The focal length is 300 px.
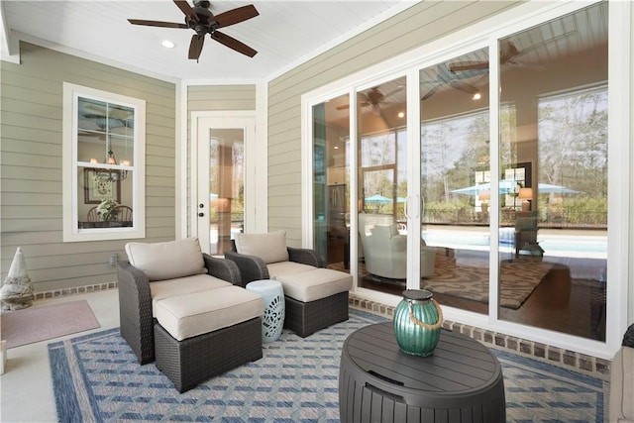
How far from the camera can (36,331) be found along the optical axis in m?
2.68

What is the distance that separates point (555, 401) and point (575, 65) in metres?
2.71

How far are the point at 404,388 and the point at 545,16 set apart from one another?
2.76 meters

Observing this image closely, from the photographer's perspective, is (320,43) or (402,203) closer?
(402,203)

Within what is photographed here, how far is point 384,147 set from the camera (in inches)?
137

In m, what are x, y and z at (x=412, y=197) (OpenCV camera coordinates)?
(0.96, -0.14, 2.99)

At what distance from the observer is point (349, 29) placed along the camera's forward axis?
137 inches

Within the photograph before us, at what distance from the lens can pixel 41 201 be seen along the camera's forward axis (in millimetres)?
3648

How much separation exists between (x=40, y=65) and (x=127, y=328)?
353cm

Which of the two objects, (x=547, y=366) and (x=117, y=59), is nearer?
(x=547, y=366)

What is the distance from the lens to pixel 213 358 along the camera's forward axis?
196 centimetres

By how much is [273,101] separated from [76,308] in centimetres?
369

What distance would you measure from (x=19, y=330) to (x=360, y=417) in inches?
127

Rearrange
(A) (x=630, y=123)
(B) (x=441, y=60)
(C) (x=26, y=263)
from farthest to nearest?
(C) (x=26, y=263), (B) (x=441, y=60), (A) (x=630, y=123)

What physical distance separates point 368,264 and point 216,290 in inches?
74.2

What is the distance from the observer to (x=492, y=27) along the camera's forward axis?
2.44m

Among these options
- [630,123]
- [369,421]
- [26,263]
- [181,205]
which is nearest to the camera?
[369,421]

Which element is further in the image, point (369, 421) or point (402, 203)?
point (402, 203)

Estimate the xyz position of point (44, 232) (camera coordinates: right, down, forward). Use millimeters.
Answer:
(-3365, 257, 3674)

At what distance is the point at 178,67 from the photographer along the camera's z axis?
14.5 ft

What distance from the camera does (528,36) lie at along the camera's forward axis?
8.01ft

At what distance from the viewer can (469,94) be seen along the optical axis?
309 cm

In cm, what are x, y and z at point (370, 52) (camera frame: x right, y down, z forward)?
(60, -176, 331)
